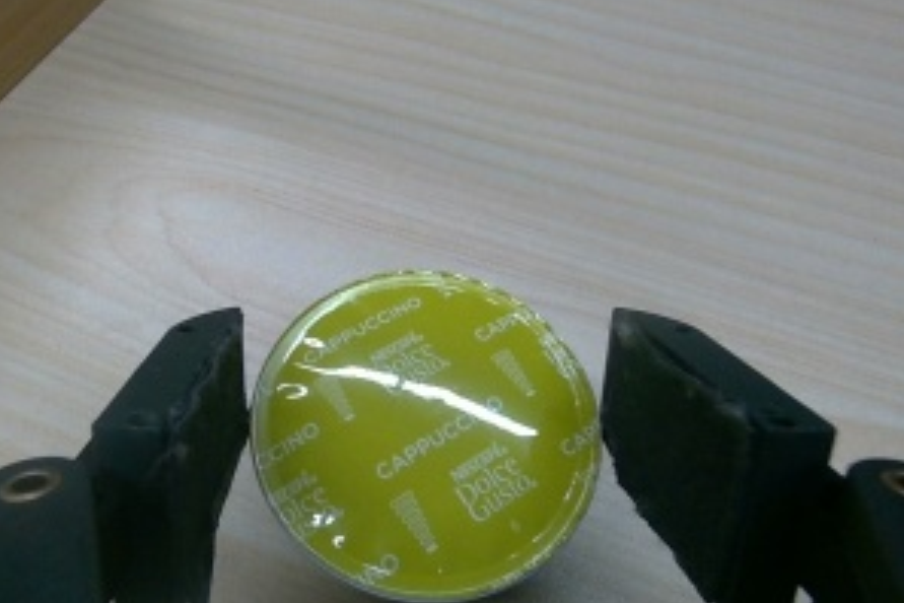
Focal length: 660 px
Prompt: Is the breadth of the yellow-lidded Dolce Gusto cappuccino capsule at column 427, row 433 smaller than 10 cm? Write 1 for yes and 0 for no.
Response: 1

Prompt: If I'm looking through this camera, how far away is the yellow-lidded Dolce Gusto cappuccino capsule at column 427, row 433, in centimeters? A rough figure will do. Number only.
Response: 8

